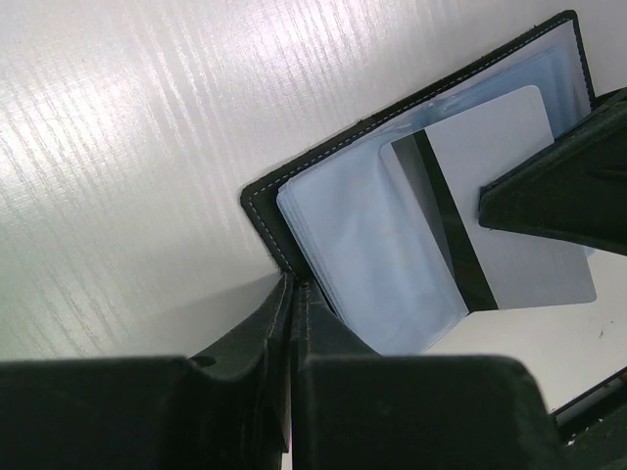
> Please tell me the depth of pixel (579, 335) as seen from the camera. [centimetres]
Roughly 21.4 cm.
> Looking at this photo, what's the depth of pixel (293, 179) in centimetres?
13.4 cm.
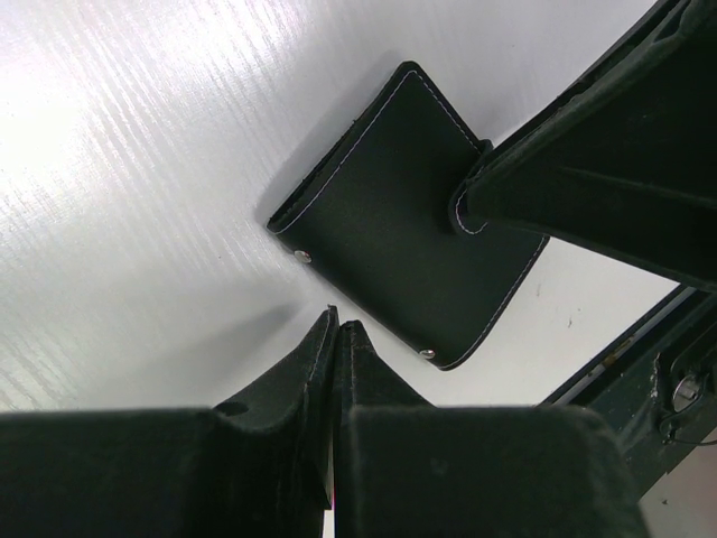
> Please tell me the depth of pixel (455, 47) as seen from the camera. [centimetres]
Roughly 17.1 cm.
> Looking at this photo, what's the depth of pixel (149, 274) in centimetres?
14.3 cm.
